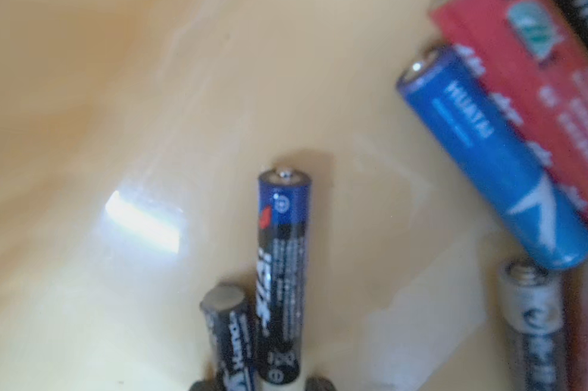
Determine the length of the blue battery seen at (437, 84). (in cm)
4.4 centimetres
